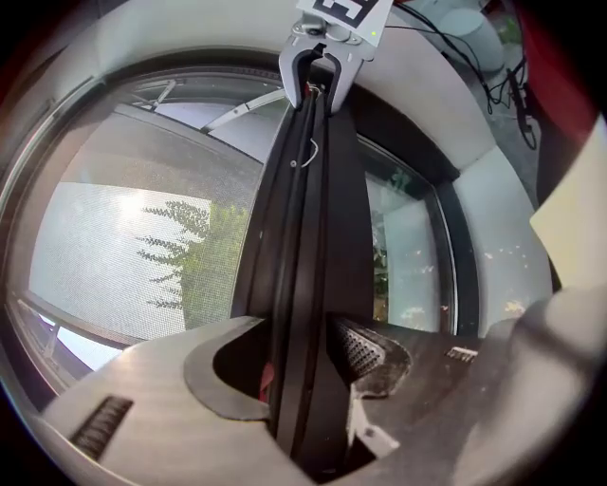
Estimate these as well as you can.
**Range to the spot at (x=303, y=205)?
[A] 4.6 in
[B] 2.7 in**
A

**Camera-to-spot at (x=253, y=260) range?
[A] 7.7 in
[B] 4.0 in
[C] 1.1 in
[D] 2.1 in**
B

**How far away from the viewer does the spot at (x=408, y=310) sit?
[A] 87.8 in
[B] 45.4 in
[C] 23.4 in**
C

**Estimate how far the spot at (x=222, y=271) lies from the spot at (x=198, y=191) in the physical scene.
[A] 10.5 in
[B] 29.7 in
[C] 17.6 in
[D] 49.9 in**
A

